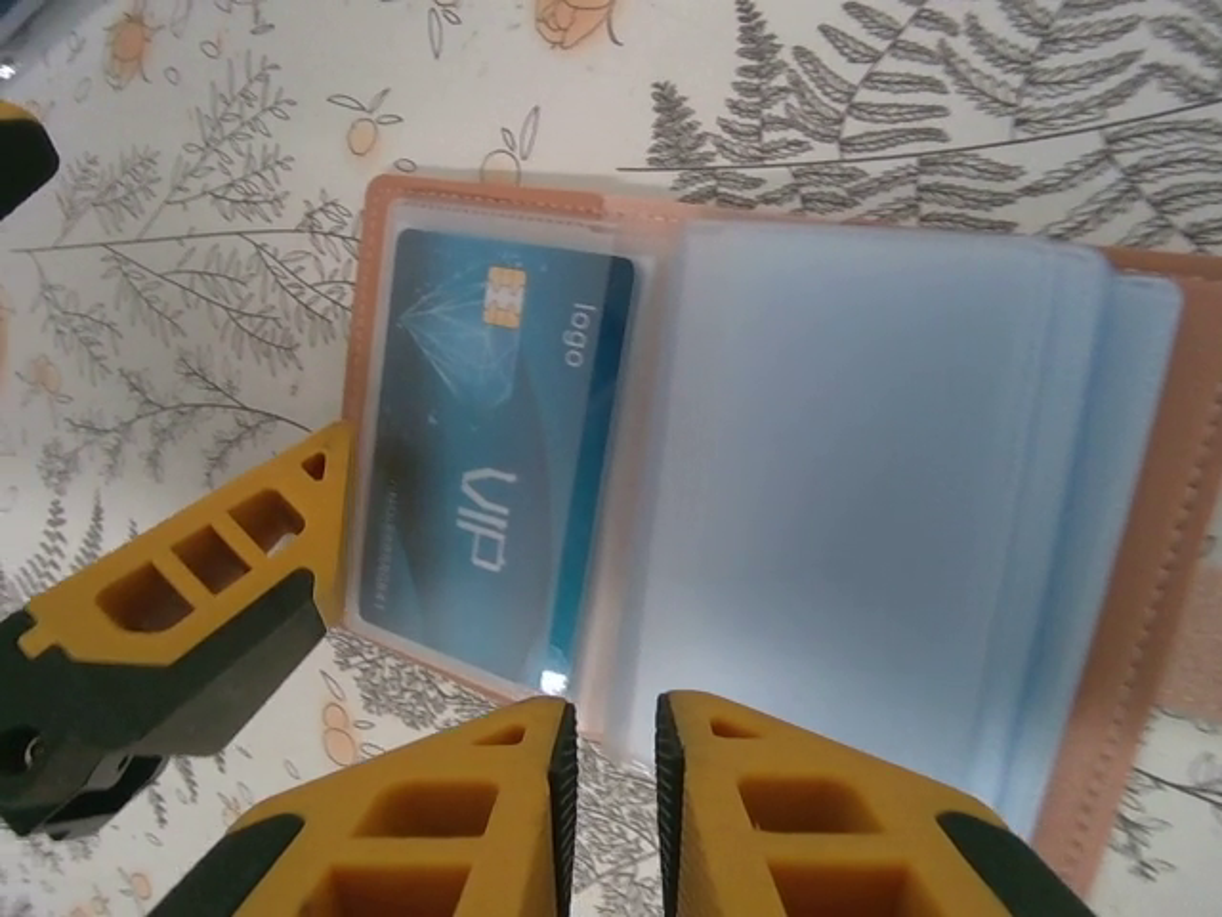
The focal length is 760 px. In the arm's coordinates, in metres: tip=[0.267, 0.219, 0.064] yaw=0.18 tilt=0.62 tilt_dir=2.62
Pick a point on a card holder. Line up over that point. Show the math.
Card holder: pixel (1051, 734)
Spot straight below the gripper: (730, 638)
Offset right in the picture ≈ 0.049 m
Offset up in the picture ≈ -0.011 m
Picture right, in the arm's axes = (cos(yaw), sin(yaw)) = (cos(0.18), sin(0.18)) = (0.984, 0.179)
Picture up, in the arm's axes = (-sin(yaw), cos(yaw)) = (-0.179, 0.984)
Move = offset right · picture right + offset up · picture up = 0.049 · (0.984, 0.179) + (-0.011) · (-0.179, 0.984) = (0.050, -0.002) m
Goal = tip + move = (0.267, 0.219) + (0.050, -0.002) = (0.317, 0.217) m
Distance to move = √(0.050² + (-0.002)²) = 0.050 m
Lined up to begin with (within 0.02 m)? 0.050 ≥ 0.02, so no
